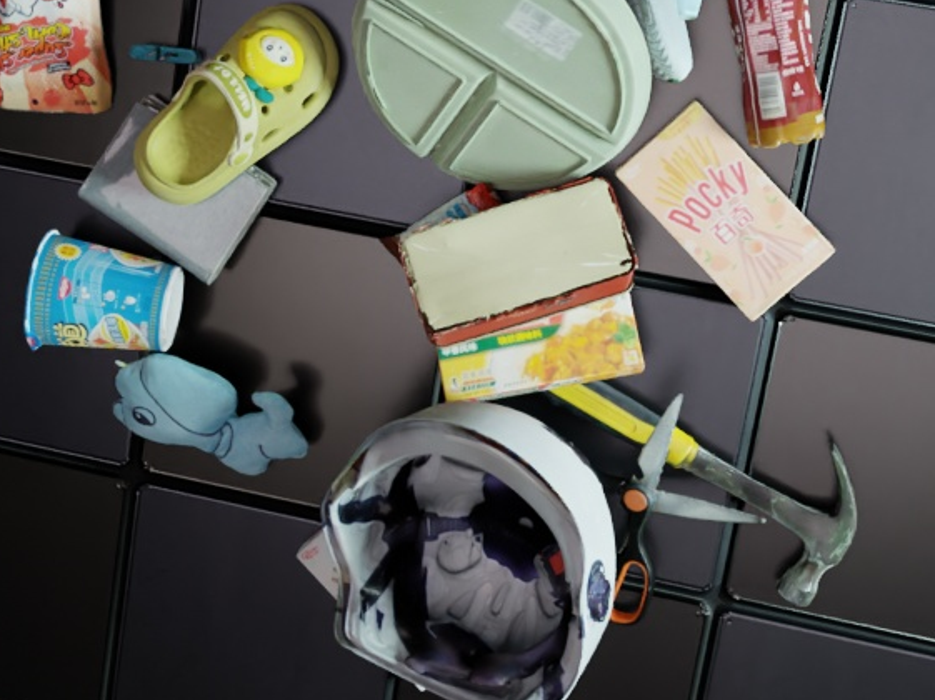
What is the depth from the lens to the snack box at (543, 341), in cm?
118.6
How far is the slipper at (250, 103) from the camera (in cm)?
118.2
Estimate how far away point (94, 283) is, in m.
1.192
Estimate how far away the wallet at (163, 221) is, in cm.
123.8
